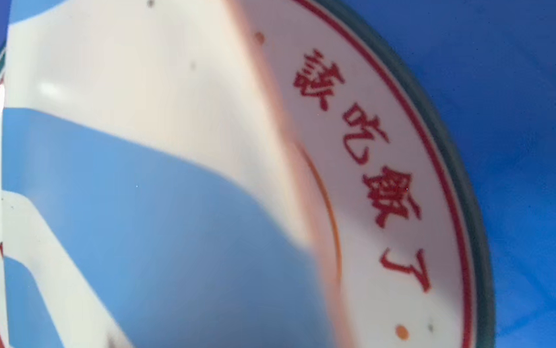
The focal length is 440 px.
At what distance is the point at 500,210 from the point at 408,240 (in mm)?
43

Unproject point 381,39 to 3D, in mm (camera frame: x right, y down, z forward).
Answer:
(25, -32, 120)

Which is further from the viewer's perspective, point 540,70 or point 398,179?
point 540,70

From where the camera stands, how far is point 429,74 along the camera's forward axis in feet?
0.496

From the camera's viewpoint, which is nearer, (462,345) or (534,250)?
(462,345)

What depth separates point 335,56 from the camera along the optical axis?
0.121 meters

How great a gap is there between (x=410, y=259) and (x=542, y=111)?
0.058m

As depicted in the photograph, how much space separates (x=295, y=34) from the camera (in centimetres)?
12.2

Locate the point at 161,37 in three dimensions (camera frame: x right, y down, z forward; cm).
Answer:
(-1.9, -2.0, 6.7)

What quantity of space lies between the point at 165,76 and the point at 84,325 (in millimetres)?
66

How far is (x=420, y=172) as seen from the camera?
12.1 centimetres

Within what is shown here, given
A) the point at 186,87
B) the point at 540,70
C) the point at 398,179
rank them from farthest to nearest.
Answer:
1. the point at 540,70
2. the point at 398,179
3. the point at 186,87

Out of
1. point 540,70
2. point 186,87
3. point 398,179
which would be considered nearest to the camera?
point 186,87

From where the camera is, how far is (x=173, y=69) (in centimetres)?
6.6

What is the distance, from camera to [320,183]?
0.124m

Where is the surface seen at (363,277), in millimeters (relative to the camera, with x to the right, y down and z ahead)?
(20, 25, 125)

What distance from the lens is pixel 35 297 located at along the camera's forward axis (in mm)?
129

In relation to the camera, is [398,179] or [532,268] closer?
[398,179]

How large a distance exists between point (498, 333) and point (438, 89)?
7.1cm

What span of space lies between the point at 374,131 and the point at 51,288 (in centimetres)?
9.7

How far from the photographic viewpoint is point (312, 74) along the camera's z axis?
122 millimetres

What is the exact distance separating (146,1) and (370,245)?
8.3 centimetres

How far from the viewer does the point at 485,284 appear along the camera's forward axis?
123 mm
